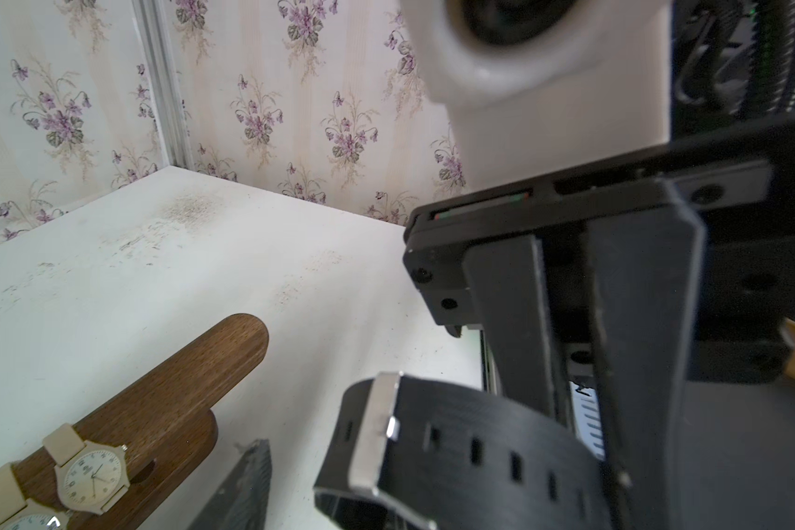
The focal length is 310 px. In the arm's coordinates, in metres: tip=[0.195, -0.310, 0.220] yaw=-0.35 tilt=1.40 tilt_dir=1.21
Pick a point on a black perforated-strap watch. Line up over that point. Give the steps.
Black perforated-strap watch: pixel (443, 454)
Going straight down, the gripper lands at: (352, 452)
Gap right in the picture ≈ 0.014 m
Gap up in the picture ≈ -0.017 m
Picture right, in the arm's axes = (cos(yaw), sin(yaw)) = (cos(-0.35), sin(-0.35)) = (0.939, -0.343)
Picture up, in the arm's axes = (-sin(yaw), cos(yaw)) = (0.343, 0.939)
Move = gap right * picture right + gap up * picture up = 0.014 * (0.939, -0.343) + (-0.017) * (0.343, 0.939) = (0.007, -0.021) m
Target = tip + move = (0.195, -0.310) + (0.007, -0.021) = (0.202, -0.331) m
Distance to move = sqrt(0.007^2 + (-0.021)^2) = 0.022 m
Lined up before the move (within 0.02 m)? 0.022 >= 0.02, so no
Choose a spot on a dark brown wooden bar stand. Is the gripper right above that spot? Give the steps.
Dark brown wooden bar stand: pixel (181, 386)
Going straight down, the gripper lands at: (352, 452)
Gap right in the picture ≈ -0.123 m
Gap up in the picture ≈ 0.102 m
Picture right, in the arm's axes = (cos(yaw), sin(yaw)) = (cos(-0.35), sin(-0.35)) = (0.939, -0.343)
Picture up, in the arm's axes = (-sin(yaw), cos(yaw)) = (0.343, 0.939)
Move = gap right * picture right + gap up * picture up = -0.123 * (0.939, -0.343) + 0.102 * (0.343, 0.939) = (-0.081, 0.138) m
Target = tip + move = (0.195, -0.310) + (-0.081, 0.138) = (0.114, -0.172) m
Distance to move = sqrt((-0.081)^2 + 0.138^2) = 0.160 m
Lined up (within 0.02 m)? 0.160 >= 0.02, so no
